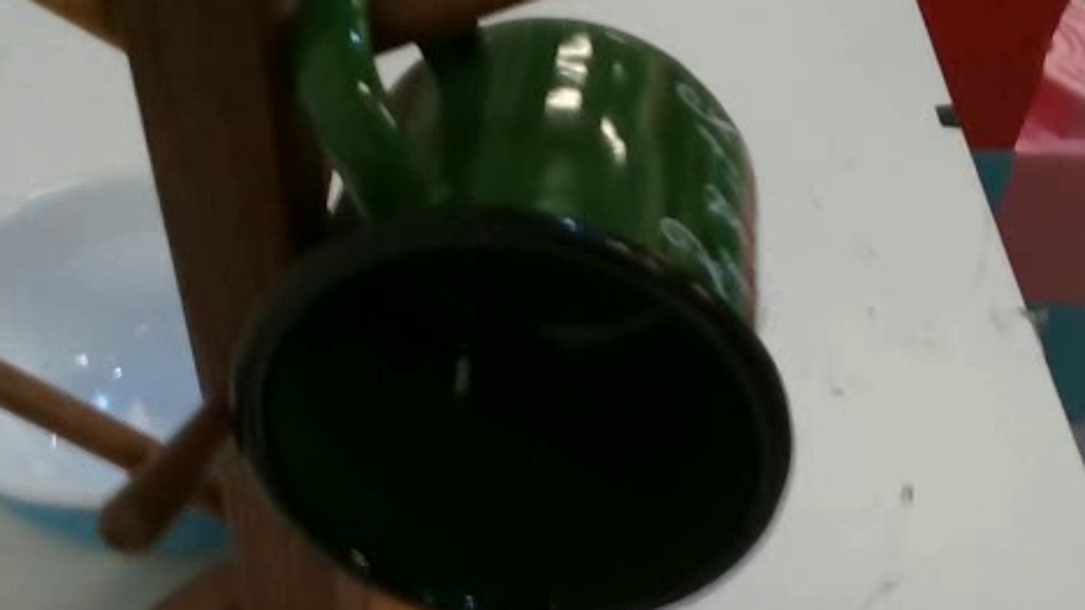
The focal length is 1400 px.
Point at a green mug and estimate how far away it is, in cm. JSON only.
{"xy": [508, 393], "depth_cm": 28.6}
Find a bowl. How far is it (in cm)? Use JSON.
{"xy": [61, 288], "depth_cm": 50.4}
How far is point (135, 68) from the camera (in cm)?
22.6
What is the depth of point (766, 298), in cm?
57.8
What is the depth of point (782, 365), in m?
0.554
